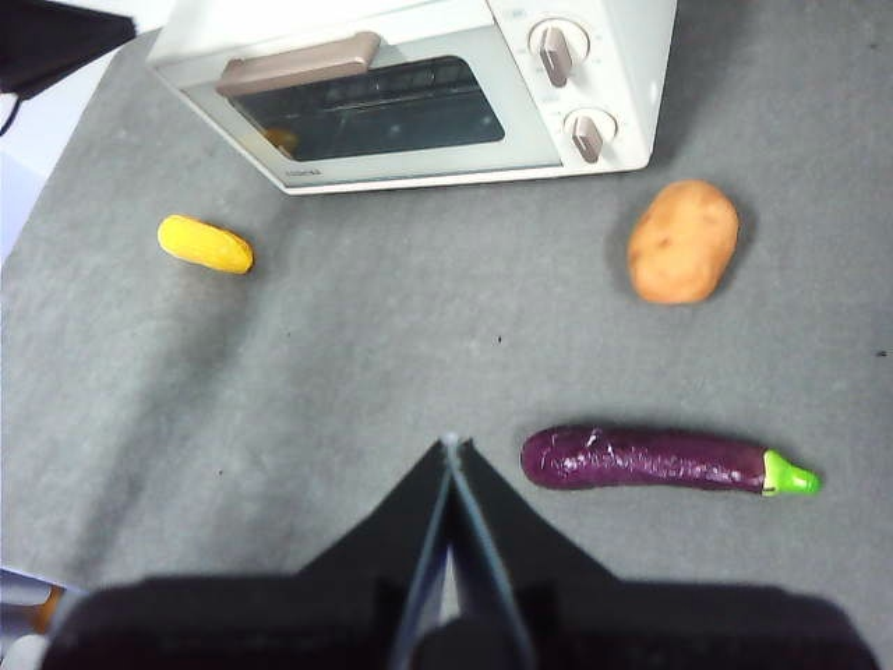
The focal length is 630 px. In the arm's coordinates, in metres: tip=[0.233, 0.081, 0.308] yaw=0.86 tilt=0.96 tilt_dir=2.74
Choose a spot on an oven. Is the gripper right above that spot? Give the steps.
Oven: at (419, 83)
Going straight down, the gripper lands at: (653, 616)
Gap right in the picture ~ -0.092 m
Gap up in the picture ~ 0.332 m
Picture right, in the arm's axes = (cos(yaw), sin(yaw)) = (cos(0.86), sin(0.86)) = (0.652, 0.758)
Picture up, in the arm's axes = (-sin(yaw), cos(yaw)) = (-0.758, 0.652)
Move = gap right * picture right + gap up * picture up = -0.092 * (0.652, 0.758) + 0.332 * (-0.758, 0.652) = (-0.312, 0.147) m
New position = tip + move = (0.233, 0.081) + (-0.312, 0.147) = (-0.079, 0.228) m
Distance to move = sqrt((-0.312)**2 + 0.147**2) = 0.345 m
Lined up (within 0.02 m)? 0.345 >= 0.02, so no
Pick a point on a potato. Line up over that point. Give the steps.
Potato: at (683, 242)
Going straight down, the gripper lands at: (653, 616)
Gap right in the picture ~ 0.058 m
Gap up in the picture ~ 0.212 m
Picture right, in the arm's axes = (cos(yaw), sin(yaw)) = (cos(0.86), sin(0.86)) = (0.652, 0.758)
Picture up, in the arm's axes = (-sin(yaw), cos(yaw)) = (-0.758, 0.652)
Move = gap right * picture right + gap up * picture up = 0.058 * (0.652, 0.758) + 0.212 * (-0.758, 0.652) = (-0.123, 0.182) m
New position = tip + move = (0.233, 0.081) + (-0.123, 0.182) = (0.110, 0.263) m
Distance to move = sqrt((-0.123)**2 + 0.182**2) = 0.220 m
Lined up to begin with (within 0.02 m)? 0.220 >= 0.02, so no
